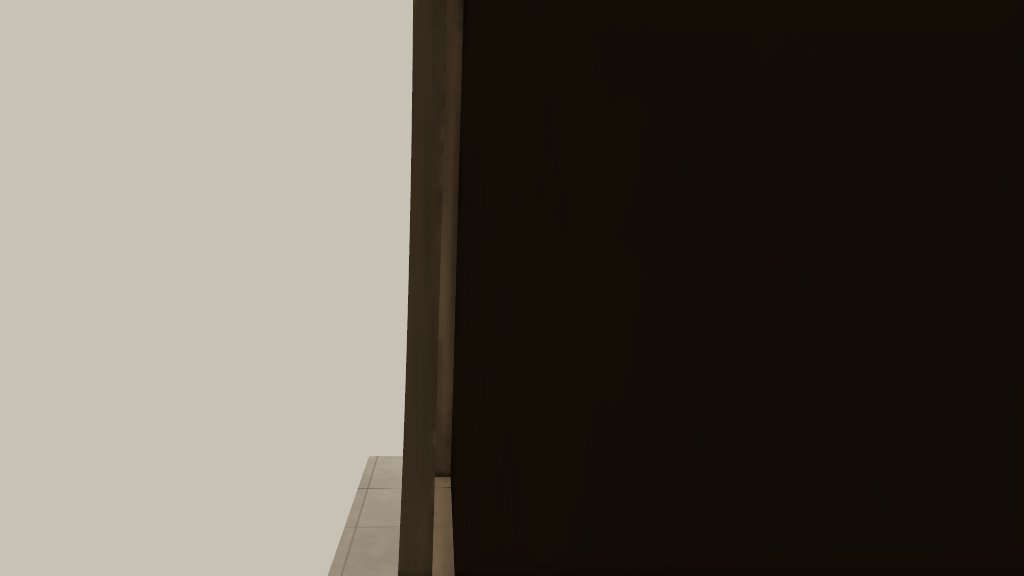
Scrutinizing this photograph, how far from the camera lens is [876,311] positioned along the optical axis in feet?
0.393

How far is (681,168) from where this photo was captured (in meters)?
0.220

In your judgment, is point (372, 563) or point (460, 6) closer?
point (372, 563)

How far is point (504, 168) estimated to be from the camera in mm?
854

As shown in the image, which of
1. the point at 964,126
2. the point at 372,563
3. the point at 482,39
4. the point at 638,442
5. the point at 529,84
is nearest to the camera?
the point at 964,126

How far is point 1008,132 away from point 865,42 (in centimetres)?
4.1

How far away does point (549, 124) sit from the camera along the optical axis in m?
0.498

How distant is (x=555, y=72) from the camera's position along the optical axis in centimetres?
47.7

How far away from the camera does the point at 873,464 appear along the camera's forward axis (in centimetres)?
12.0

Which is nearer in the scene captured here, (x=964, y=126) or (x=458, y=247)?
(x=964, y=126)

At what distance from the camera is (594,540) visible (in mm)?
325

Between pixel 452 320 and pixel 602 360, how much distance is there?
3.051m

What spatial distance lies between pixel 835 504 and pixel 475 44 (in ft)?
5.976

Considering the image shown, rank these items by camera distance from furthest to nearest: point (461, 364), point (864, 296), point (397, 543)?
point (397, 543) → point (461, 364) → point (864, 296)

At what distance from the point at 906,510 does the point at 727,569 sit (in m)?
0.077

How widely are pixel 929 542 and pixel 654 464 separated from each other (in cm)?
13.6

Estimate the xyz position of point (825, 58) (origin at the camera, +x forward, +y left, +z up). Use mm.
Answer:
(138, -66, 48)

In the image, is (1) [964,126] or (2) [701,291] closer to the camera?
(1) [964,126]

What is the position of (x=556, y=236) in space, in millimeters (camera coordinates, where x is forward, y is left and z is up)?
(455, -31, 36)

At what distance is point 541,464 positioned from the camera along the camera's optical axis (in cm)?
49.4

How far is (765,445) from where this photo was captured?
15.9cm

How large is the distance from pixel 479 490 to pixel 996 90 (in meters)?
1.150

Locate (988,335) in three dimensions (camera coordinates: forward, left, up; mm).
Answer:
(95, -69, -7)
